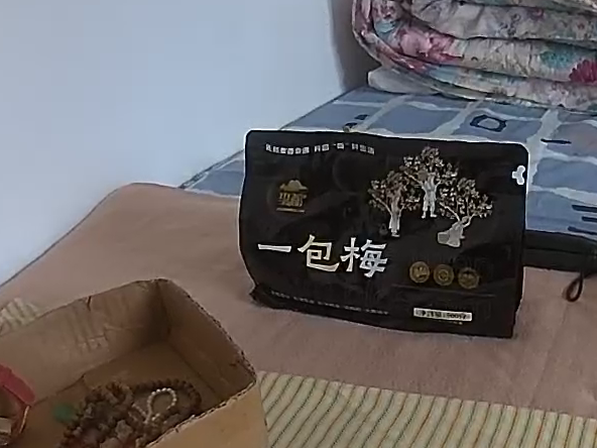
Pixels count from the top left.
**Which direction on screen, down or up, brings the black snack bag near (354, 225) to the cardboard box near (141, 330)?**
Down.

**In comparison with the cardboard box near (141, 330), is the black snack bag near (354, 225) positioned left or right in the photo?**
Right.

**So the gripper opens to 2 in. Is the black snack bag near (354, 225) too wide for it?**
Yes.

